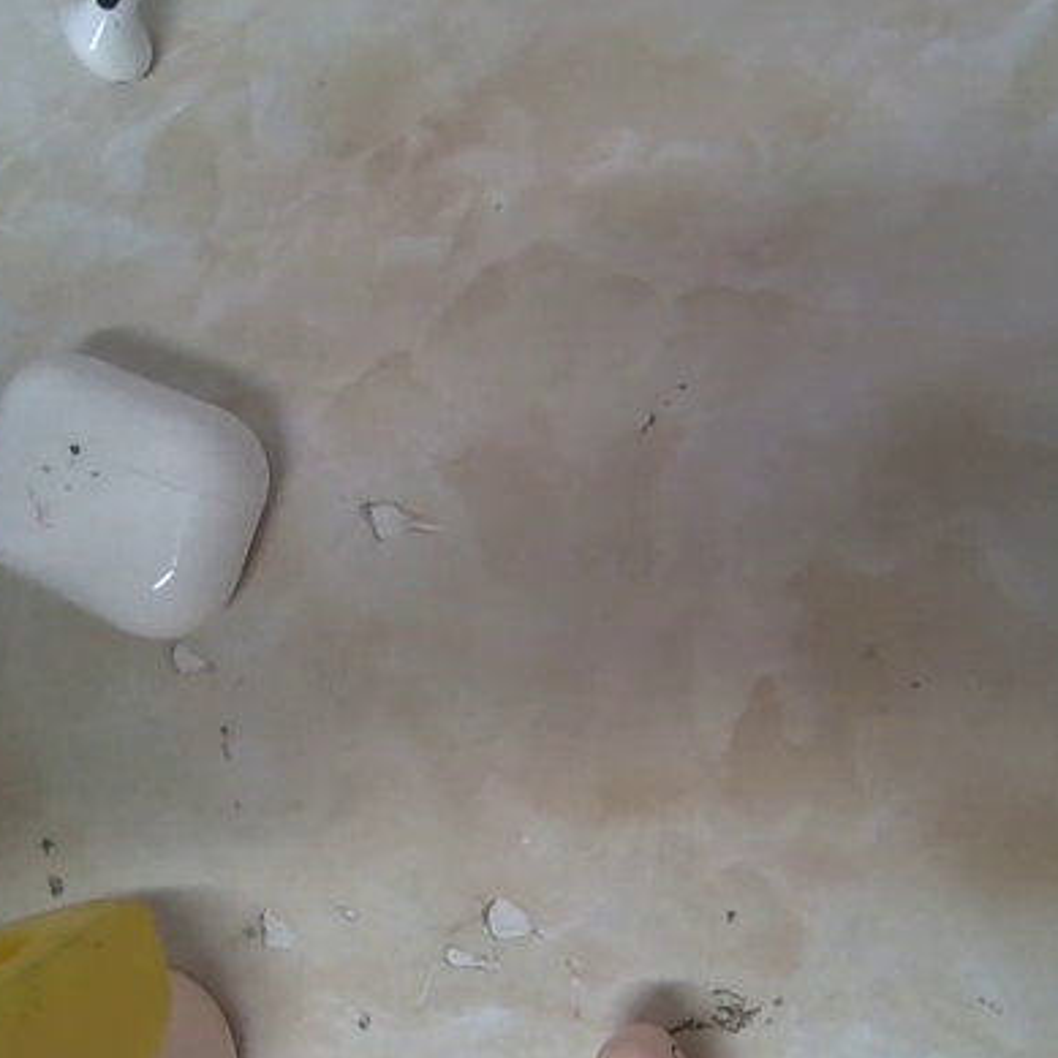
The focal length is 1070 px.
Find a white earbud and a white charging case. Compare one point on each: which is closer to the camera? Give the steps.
White earbud: pixel (101, 28), depth ≈ 20.9 cm
White charging case: pixel (121, 485), depth ≈ 18.8 cm
Depths: 18.8 < 20.9
Closer: white charging case
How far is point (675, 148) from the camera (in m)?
0.180
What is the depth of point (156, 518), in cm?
18.6
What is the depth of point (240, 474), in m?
0.190
